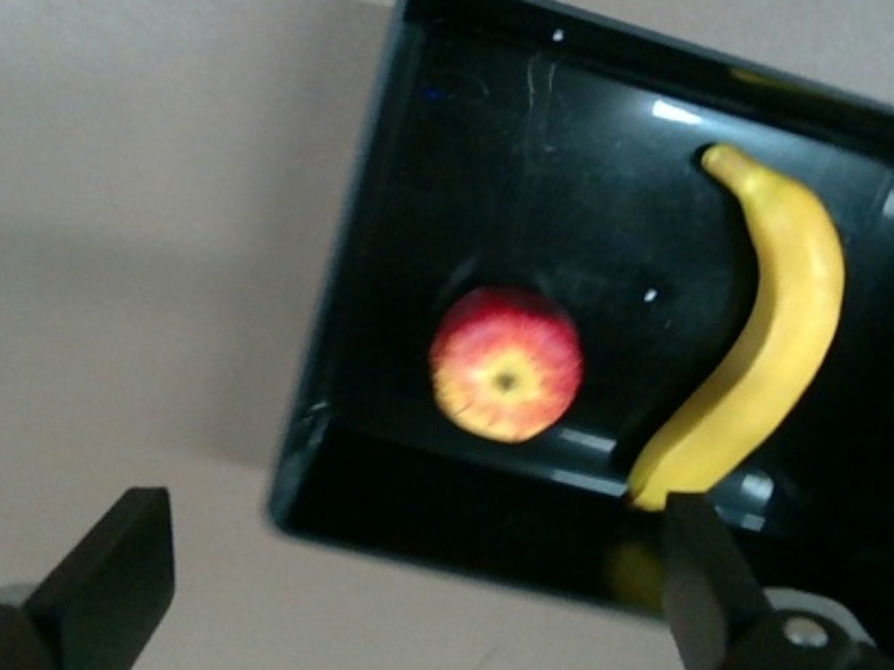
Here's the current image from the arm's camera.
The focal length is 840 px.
Operator: how far ahead of the gripper tips is the banana along its axis
A rough figure will do.
Robot: Around 24 cm to go.
Operator: Q: how far are the fingertips from the small red apple at pixel x=503, y=352? A rough figure will do.
Robot: 21 cm from the fingertips.
Operator: left or right of the gripper, the banana?
Robot: I'm going with right.
